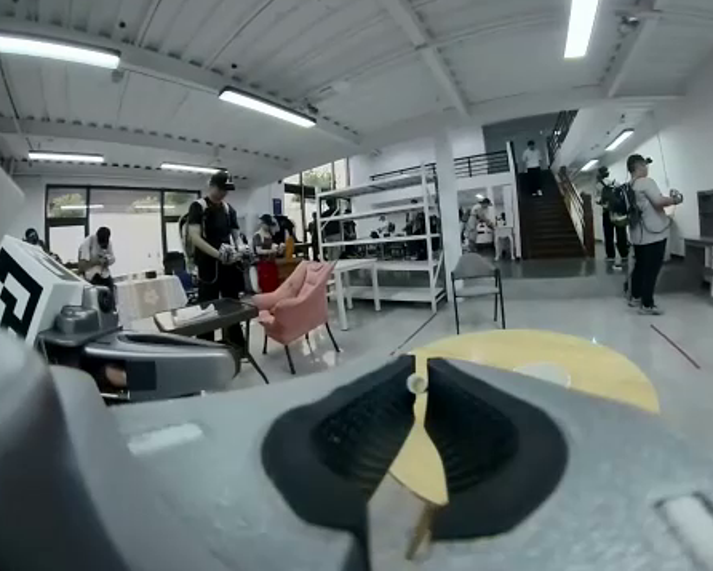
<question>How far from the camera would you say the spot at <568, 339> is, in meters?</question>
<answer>0.532 meters</answer>
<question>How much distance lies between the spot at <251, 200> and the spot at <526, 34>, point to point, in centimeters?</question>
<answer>645.3 centimeters</answer>
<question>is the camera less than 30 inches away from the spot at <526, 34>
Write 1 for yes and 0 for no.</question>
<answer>0</answer>
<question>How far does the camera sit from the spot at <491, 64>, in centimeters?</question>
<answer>175.1 centimeters</answer>
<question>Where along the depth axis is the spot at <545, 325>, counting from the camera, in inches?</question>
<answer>82.2 inches</answer>
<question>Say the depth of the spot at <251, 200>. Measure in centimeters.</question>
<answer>598.3 centimeters</answer>
